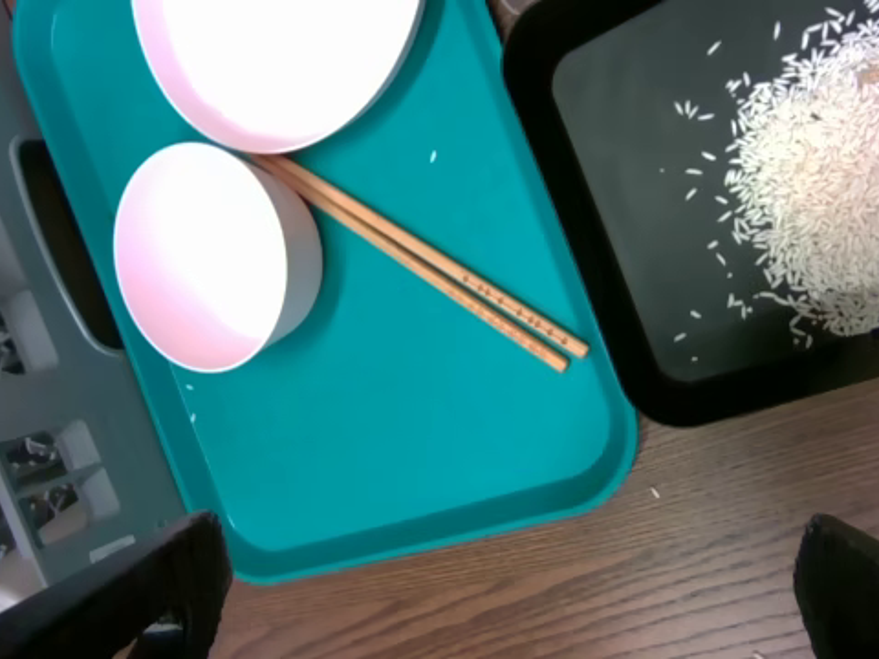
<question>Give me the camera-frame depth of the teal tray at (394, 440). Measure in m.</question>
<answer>I'd say 0.340 m.</answer>
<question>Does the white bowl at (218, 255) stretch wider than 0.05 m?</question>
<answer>Yep</answer>
